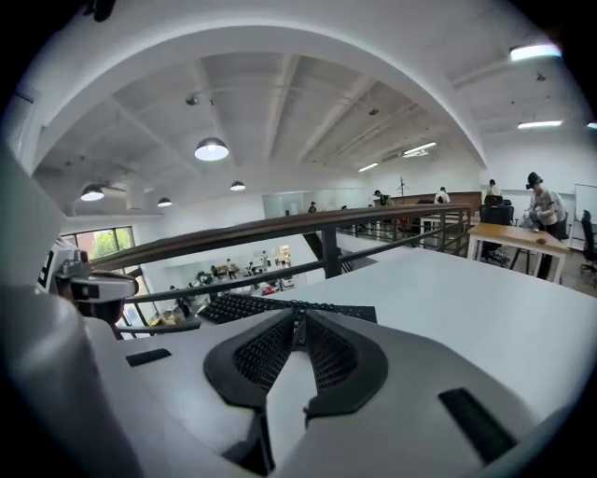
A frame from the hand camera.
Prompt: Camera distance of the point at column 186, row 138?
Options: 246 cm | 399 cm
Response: 246 cm

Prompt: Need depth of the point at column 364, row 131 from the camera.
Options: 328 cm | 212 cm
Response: 328 cm

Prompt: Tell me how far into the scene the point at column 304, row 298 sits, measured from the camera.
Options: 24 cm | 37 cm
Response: 37 cm

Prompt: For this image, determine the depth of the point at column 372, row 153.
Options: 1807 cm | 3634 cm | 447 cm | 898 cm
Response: 447 cm

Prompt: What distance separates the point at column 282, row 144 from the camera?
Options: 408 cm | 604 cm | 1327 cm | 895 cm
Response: 408 cm

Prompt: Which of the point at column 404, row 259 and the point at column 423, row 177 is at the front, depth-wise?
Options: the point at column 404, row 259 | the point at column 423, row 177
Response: the point at column 404, row 259

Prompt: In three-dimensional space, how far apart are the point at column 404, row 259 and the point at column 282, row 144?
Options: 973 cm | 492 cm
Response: 492 cm

